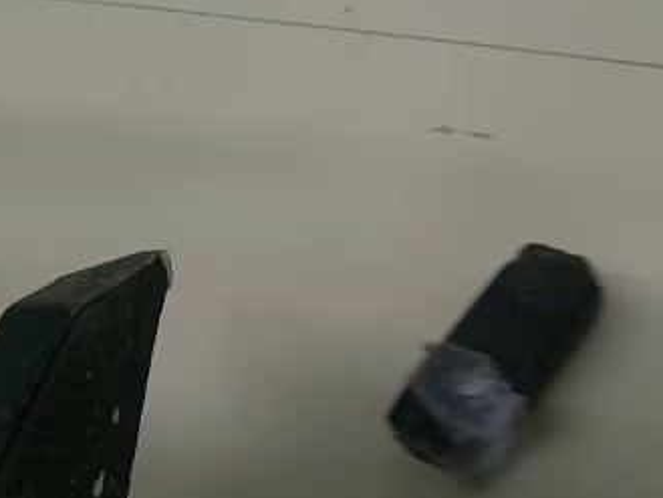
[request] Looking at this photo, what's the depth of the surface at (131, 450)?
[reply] Approximately 9.2 centimeters.
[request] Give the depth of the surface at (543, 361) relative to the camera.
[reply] I'd say 11.6 centimeters.
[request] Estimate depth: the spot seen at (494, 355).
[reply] Depth: 11.5 centimeters.
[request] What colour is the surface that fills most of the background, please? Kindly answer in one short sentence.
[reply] The surface is a pale greyish beige.
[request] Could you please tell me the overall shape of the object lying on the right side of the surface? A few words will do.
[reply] Elongated, roughly rectangular block
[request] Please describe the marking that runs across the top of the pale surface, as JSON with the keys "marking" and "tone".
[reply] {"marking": "thin, nearly straight line", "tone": "dark"}
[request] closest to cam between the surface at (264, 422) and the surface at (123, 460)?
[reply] I'd say the surface at (123, 460).
